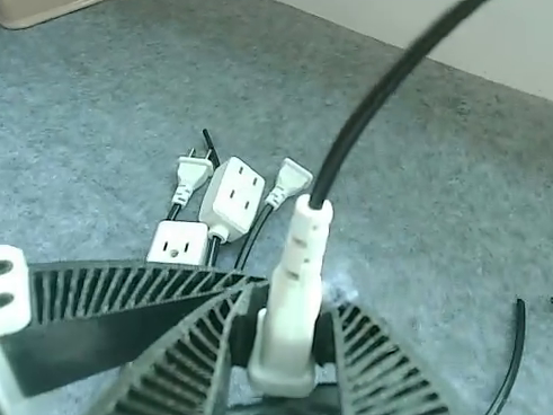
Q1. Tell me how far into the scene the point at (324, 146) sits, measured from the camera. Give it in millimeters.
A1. 367 mm

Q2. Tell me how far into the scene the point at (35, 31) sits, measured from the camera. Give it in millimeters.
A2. 476 mm

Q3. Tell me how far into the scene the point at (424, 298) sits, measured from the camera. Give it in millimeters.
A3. 278 mm

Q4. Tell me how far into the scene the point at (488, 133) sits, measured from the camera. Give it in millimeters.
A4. 376 mm

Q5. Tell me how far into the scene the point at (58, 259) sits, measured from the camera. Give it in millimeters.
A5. 301 mm

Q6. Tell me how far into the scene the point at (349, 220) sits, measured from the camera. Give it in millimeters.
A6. 318 mm

